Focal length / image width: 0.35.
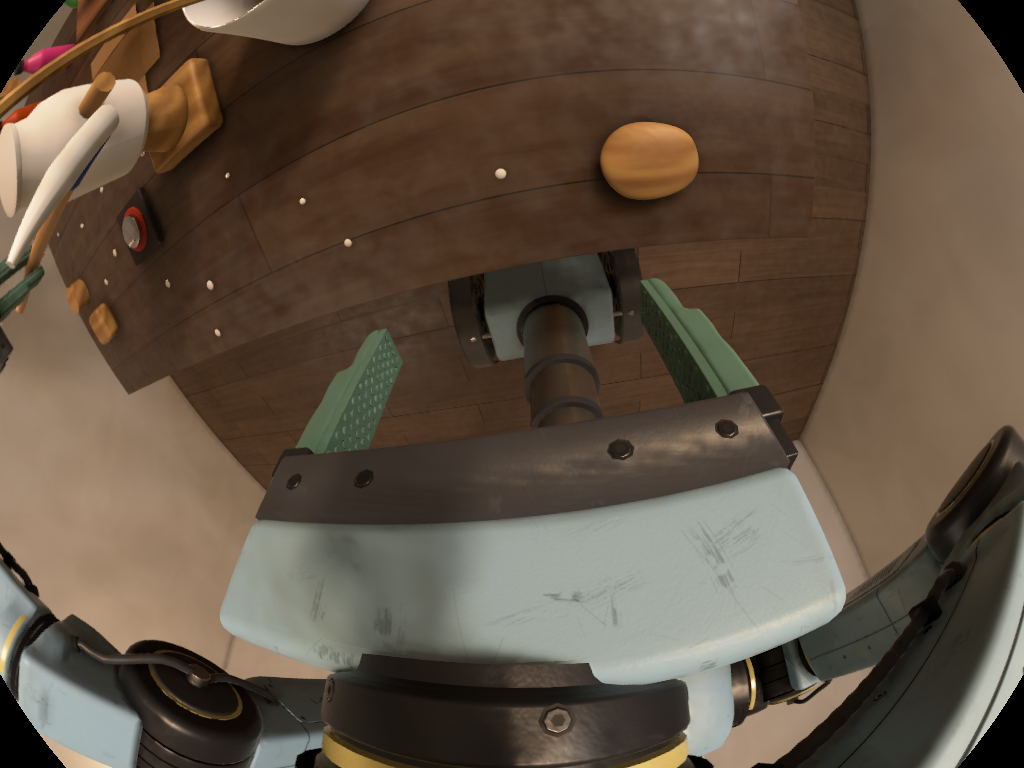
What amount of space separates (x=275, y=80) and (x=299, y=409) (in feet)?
5.69

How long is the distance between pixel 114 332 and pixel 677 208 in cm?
119.4

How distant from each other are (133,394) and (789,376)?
3750 millimetres

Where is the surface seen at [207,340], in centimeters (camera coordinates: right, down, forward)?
(-61.1, -8.7, 52.4)

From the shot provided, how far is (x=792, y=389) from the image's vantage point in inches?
61.32

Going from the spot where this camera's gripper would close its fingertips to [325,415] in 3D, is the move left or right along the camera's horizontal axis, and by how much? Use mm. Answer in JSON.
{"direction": "left", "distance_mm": 63}

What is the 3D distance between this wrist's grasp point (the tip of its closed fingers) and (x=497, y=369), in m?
1.36

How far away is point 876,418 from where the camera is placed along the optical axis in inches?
42.51

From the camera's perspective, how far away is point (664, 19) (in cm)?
23.1

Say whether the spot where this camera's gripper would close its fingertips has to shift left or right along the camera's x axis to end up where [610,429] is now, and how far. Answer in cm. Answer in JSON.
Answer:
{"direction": "right", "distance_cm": 1.8}

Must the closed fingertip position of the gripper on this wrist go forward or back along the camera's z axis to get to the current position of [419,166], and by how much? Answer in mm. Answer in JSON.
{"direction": "forward", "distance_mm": 219}

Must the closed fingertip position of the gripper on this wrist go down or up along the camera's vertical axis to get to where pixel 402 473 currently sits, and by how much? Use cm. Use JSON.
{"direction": "down", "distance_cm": 4.4}

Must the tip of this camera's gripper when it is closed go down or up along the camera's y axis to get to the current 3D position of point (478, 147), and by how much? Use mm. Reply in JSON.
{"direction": "up", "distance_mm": 255}

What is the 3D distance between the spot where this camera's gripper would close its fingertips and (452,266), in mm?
344

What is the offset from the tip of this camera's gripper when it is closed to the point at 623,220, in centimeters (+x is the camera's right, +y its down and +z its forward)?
(14.4, -18.5, 26.1)

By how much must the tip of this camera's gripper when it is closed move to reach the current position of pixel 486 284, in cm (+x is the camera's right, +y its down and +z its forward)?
(-7.3, -25.6, 83.1)

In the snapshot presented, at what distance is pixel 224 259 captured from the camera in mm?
425

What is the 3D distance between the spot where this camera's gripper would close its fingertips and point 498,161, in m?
0.33

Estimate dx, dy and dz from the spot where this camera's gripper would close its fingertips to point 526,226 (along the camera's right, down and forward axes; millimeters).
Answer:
(18, -174, 272)

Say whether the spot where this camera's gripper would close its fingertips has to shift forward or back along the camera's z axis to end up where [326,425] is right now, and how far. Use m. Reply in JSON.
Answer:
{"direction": "back", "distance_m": 0.046}
